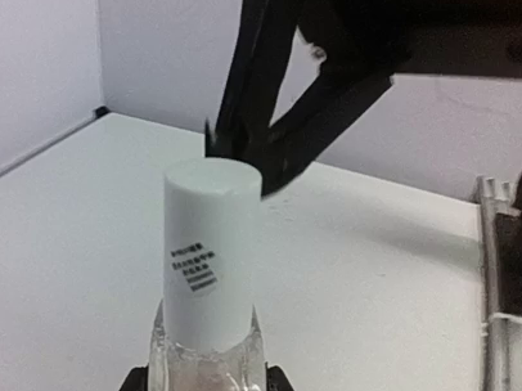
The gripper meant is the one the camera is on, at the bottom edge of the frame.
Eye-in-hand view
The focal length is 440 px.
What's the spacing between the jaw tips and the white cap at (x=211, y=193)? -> about 0.051 meters
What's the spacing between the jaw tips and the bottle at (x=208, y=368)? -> about 0.022 meters
